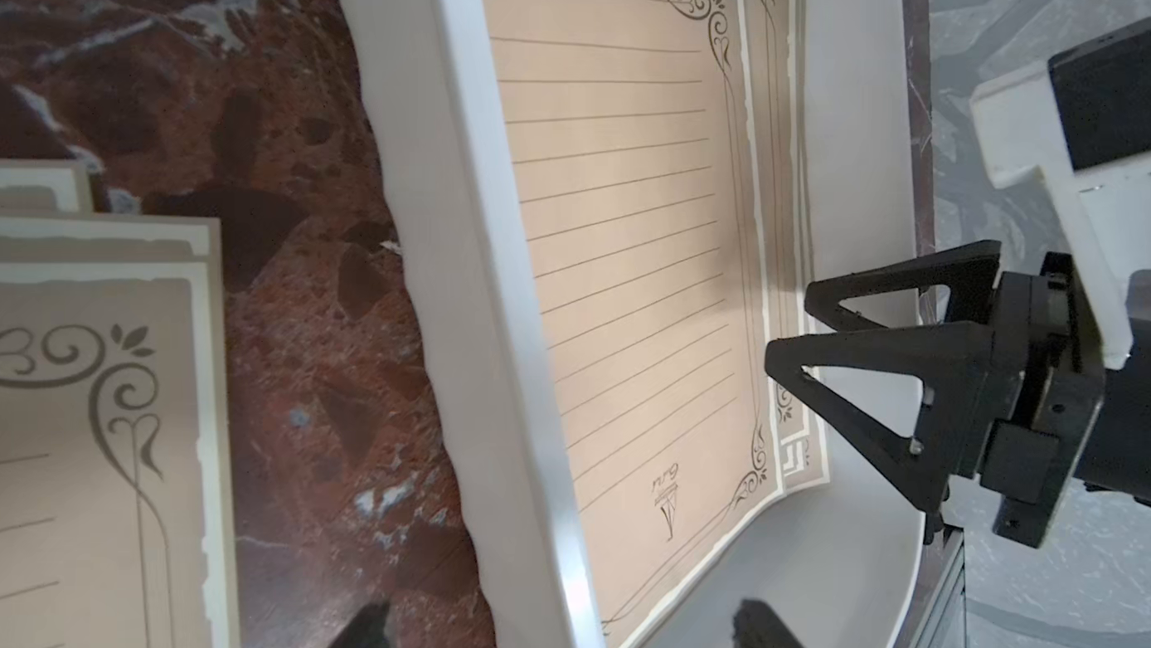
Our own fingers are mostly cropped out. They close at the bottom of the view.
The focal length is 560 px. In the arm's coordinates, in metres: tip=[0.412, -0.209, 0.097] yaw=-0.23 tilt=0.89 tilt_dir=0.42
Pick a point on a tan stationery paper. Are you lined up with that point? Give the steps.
Tan stationery paper: pixel (7, 634)
Where the gripper would land, going straight down: (356, 516)
Error right in the picture ≈ -0.068 m
Error up in the picture ≈ -0.006 m
Picture right, in the arm's axes = (cos(yaw), sin(yaw)) = (cos(-0.23), sin(-0.23)) = (0.974, -0.228)
Picture up, in the arm's axes = (-sin(yaw), cos(yaw)) = (0.228, 0.974)
Move = error right * picture right + error up * picture up = -0.068 * (0.974, -0.228) + (-0.006) * (0.228, 0.974) = (-0.068, 0.010) m
Goal = tip + move = (0.412, -0.209) + (-0.068, 0.010) = (0.344, -0.199) m
Length of the move = sqrt((-0.068)^2 + 0.010^2) = 0.069 m
Lined up (within 0.02 m)? 0.069 >= 0.02, so no
